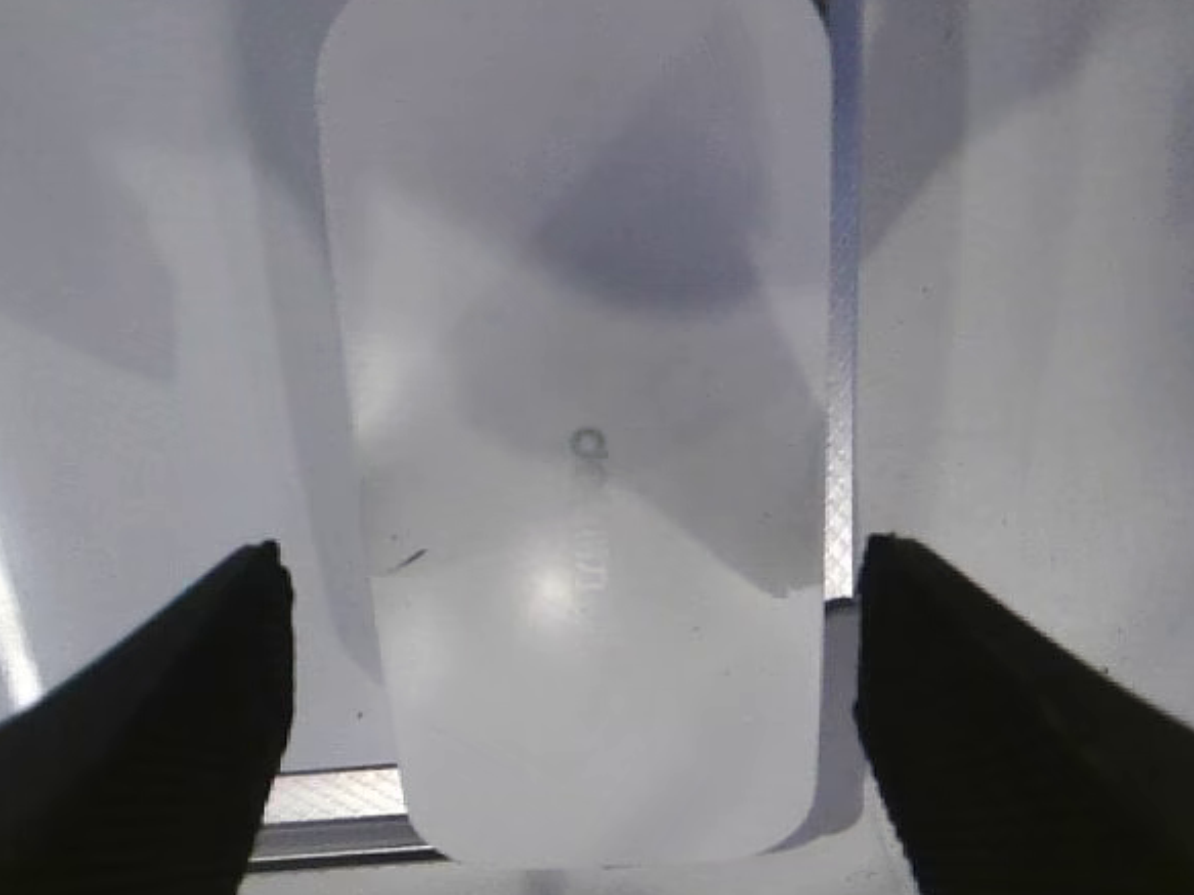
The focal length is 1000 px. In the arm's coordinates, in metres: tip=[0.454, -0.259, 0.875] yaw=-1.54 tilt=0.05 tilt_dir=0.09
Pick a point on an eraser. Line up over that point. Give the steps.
Eraser: at (578, 390)
Where the gripper would land: (569, 548)
Gap right in the image ≈ 0.001 m
Gap up in the image ≈ 0.023 m
Image right, in the arm's axes = (cos(yaw), sin(yaw)) = (cos(-1.54), sin(-1.54)) = (0.031, -1.000)
Image up, in the arm's axes = (-sin(yaw), cos(yaw)) = (1.000, 0.031)
Move = gap right * image right + gap up * image up = 0.001 * (0.031, -1.000) + 0.023 * (1.000, 0.031) = (0.023, 0.000) m
Target = tip + move = (0.454, -0.259) + (0.023, 0.000) = (0.477, -0.259) m
Length of the move = sqrt(0.023^2 + 0.000^2) = 0.023 m
Lined up to begin with (within 0.02 m)? 0.023 >= 0.02, so no
